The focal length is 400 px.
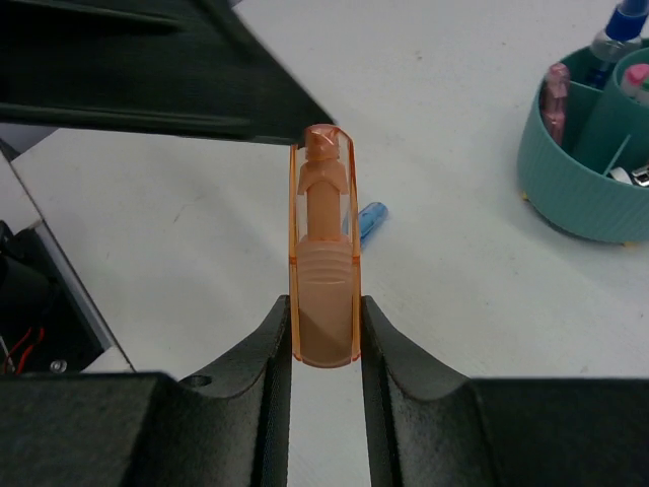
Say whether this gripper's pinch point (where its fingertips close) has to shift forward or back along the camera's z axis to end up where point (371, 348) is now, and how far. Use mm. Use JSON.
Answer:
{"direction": "back", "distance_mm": 47}

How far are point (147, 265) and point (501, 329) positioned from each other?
13.42 inches

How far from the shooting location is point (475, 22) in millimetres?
491

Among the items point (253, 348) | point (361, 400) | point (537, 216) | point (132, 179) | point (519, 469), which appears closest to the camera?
point (519, 469)

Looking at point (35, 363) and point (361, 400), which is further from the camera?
point (35, 363)

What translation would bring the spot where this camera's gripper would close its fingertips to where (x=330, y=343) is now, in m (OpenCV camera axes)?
(0.001, 0.015, -0.011)

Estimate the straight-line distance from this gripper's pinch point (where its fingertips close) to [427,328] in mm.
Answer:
203

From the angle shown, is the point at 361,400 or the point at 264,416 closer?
the point at 264,416

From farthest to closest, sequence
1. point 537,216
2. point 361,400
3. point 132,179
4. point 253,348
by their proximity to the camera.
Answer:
point 132,179 > point 537,216 > point 361,400 > point 253,348

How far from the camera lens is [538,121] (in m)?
0.292

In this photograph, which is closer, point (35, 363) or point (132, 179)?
point (35, 363)

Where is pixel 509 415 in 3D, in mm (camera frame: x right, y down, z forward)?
(15, 14, 33)

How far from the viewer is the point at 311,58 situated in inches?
20.16

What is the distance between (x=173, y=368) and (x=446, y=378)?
0.327m

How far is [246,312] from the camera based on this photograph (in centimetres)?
36.4

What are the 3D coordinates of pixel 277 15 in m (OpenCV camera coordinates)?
(-0.079, -0.336, 0.568)

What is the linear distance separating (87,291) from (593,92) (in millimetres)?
488

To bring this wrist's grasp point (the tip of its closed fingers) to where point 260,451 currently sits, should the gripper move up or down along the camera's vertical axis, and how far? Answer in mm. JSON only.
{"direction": "down", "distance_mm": 18}

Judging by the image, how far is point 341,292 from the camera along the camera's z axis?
0.137 m

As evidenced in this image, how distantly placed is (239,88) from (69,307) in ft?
1.273

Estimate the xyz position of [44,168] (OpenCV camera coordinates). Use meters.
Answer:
(-0.369, -0.103, 0.504)

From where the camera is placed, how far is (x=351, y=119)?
451 millimetres

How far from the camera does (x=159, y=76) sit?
0.291ft

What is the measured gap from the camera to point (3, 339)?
0.378 meters

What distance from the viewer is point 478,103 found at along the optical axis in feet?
1.411

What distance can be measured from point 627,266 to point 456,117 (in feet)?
0.709

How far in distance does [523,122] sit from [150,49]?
40.9 centimetres
